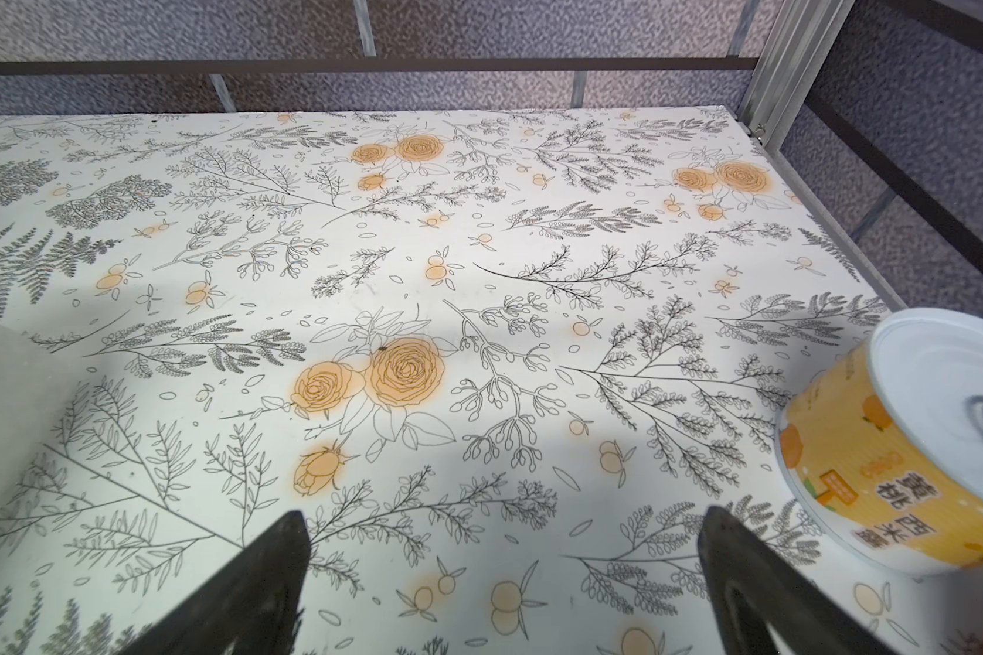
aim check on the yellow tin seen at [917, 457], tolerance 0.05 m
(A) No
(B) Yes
(A) No

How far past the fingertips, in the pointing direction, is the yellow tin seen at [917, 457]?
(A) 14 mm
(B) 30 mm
(B) 30 mm

